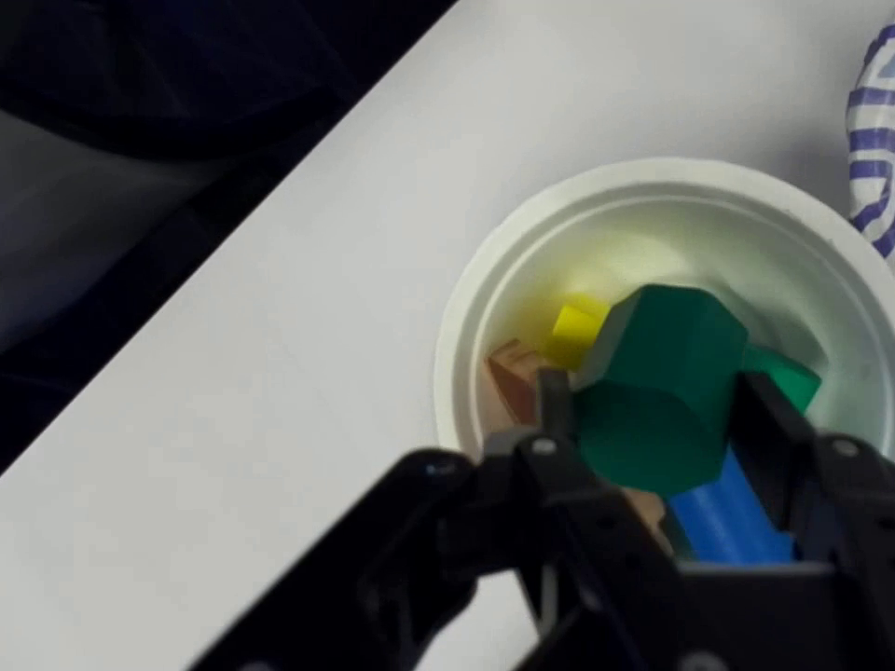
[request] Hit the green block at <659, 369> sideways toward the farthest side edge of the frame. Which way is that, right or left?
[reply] left
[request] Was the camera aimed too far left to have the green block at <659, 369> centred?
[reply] yes
